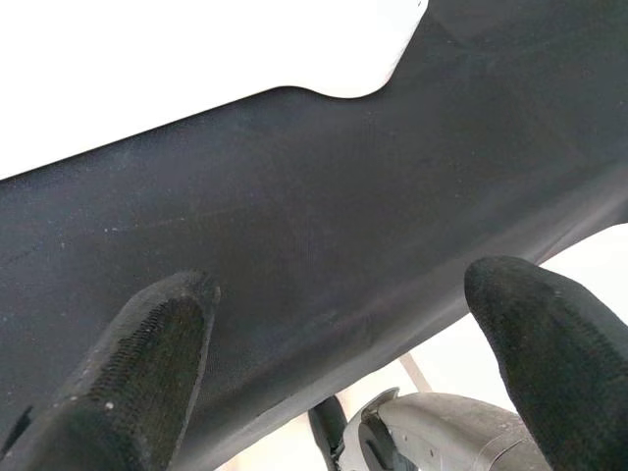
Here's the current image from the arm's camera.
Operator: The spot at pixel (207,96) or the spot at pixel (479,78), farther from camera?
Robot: spot at pixel (479,78)
